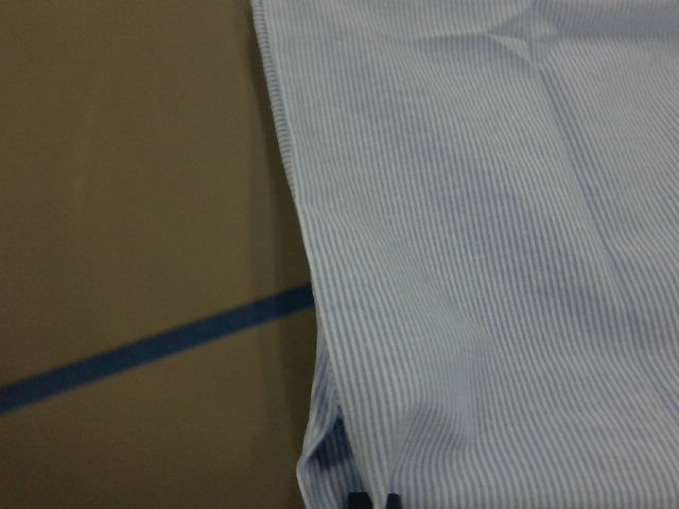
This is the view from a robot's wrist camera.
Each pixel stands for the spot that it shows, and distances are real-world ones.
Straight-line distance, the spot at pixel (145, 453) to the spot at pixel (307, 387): 64 millimeters.
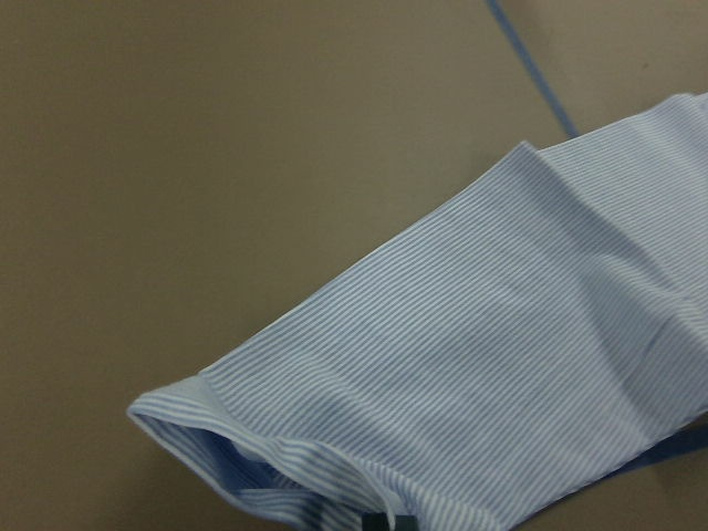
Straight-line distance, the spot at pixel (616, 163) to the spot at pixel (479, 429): 230 millimeters.
